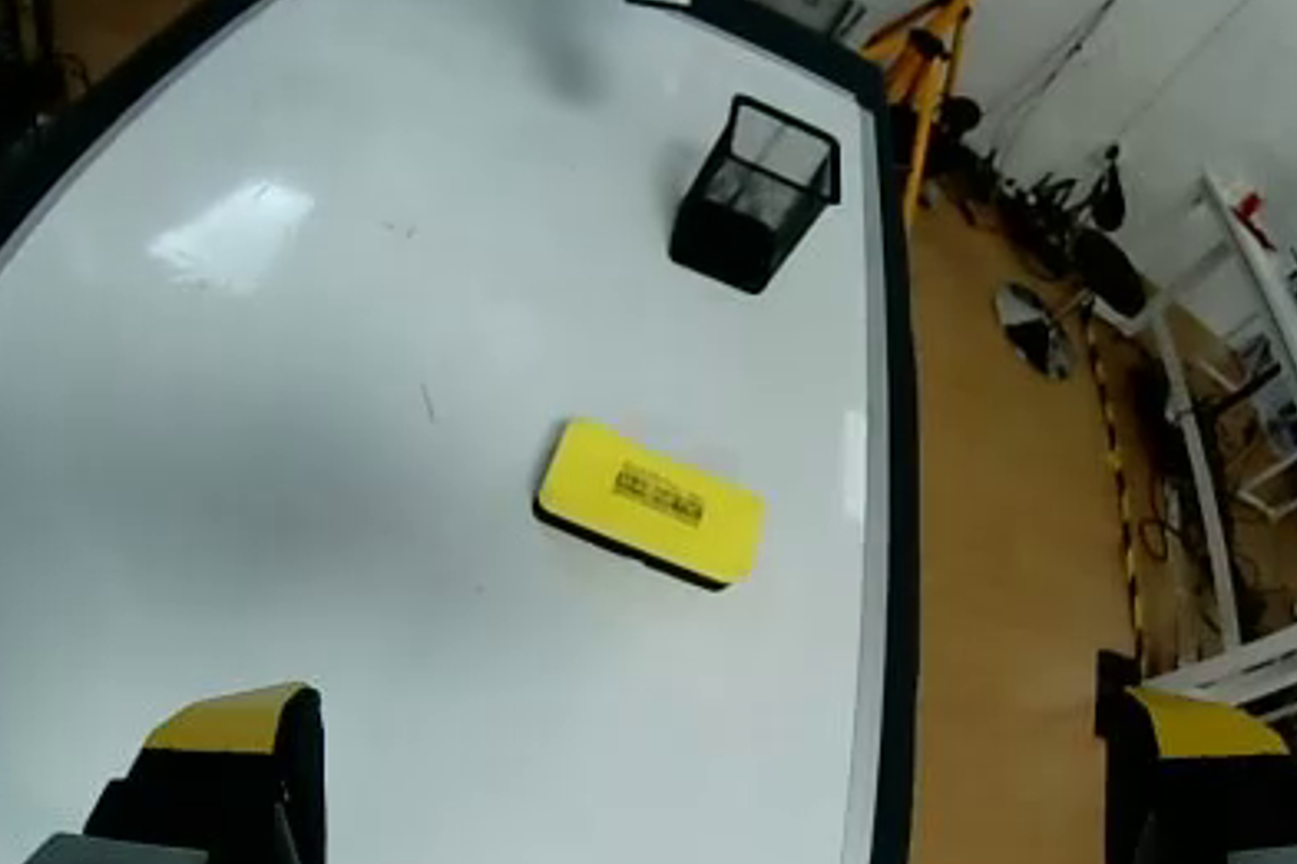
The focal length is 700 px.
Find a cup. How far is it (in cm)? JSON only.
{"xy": [756, 196], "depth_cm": 41.0}
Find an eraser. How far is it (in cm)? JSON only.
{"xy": [646, 504], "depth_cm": 33.2}
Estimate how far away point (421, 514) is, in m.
0.306
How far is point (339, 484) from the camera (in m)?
0.295
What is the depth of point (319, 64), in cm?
42.6
